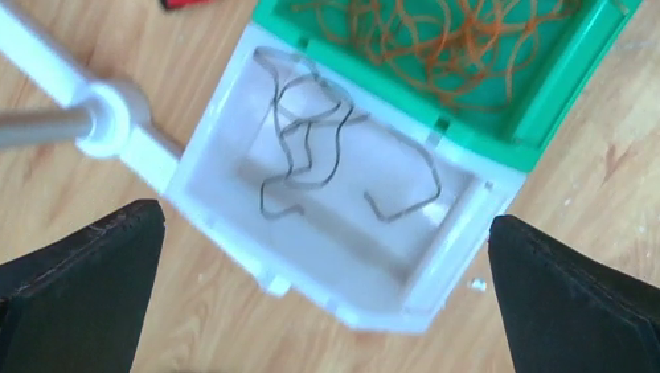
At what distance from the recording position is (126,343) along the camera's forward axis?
0.419ft

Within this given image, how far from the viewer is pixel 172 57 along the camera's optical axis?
1.390ft

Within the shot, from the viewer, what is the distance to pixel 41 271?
0.310 feet

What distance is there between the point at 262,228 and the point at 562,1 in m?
0.225

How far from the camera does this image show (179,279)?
453 millimetres

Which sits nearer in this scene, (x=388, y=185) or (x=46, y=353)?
(x=46, y=353)

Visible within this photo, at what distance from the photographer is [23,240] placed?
0.492 meters

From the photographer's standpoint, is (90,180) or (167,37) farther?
(90,180)

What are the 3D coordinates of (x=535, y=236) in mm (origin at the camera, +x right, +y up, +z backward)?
(43, -10, -121)

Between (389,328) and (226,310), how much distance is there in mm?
151

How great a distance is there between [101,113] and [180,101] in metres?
0.057

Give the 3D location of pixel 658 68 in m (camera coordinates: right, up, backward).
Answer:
(0.195, 0.071, -0.335)

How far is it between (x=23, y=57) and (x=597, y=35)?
1.337 feet

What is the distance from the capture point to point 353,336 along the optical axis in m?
0.419

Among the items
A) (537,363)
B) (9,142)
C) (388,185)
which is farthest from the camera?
(388,185)

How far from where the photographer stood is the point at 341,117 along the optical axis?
39.0 centimetres

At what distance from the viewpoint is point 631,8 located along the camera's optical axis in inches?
11.94

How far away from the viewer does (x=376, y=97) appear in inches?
12.02

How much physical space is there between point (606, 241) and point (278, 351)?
0.243 m

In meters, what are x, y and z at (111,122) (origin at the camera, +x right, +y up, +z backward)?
(-0.159, 0.047, -0.412)

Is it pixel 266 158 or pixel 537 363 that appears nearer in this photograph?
pixel 537 363

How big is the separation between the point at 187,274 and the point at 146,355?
0.082 metres

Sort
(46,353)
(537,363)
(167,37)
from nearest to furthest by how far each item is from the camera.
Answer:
(46,353) < (537,363) < (167,37)
